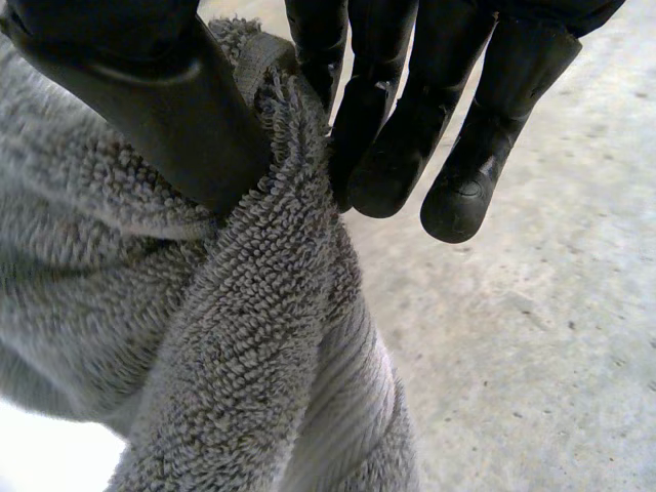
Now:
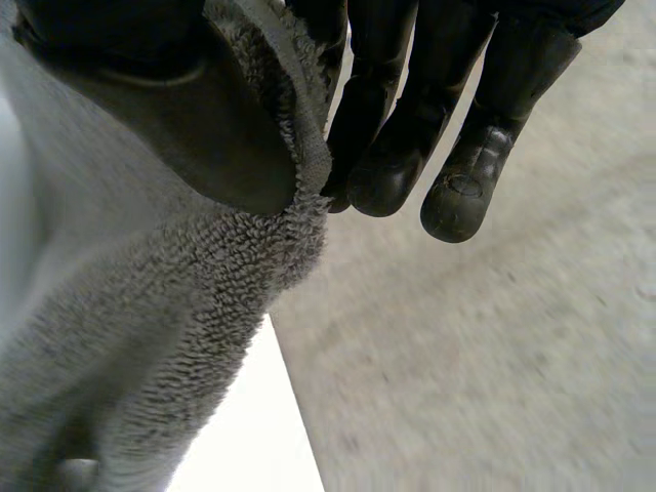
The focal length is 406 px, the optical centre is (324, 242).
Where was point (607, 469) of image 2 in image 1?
[472, 413]
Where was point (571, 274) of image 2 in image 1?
[399, 247]
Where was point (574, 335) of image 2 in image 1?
[416, 303]
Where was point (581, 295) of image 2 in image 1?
[412, 264]
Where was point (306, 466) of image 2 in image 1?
out of view
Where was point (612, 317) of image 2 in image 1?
[441, 276]
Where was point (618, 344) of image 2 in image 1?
[452, 299]
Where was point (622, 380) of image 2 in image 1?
[463, 330]
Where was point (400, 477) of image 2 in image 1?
out of view
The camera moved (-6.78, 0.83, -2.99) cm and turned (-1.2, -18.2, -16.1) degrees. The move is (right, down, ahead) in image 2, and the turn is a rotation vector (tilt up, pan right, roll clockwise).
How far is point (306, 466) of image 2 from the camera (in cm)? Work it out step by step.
In image 1: out of view, so can't triangulate
Depth ≈ 65.0 cm
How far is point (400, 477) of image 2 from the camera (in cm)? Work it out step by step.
In image 1: out of view, so can't triangulate
Depth ≈ 62.6 cm
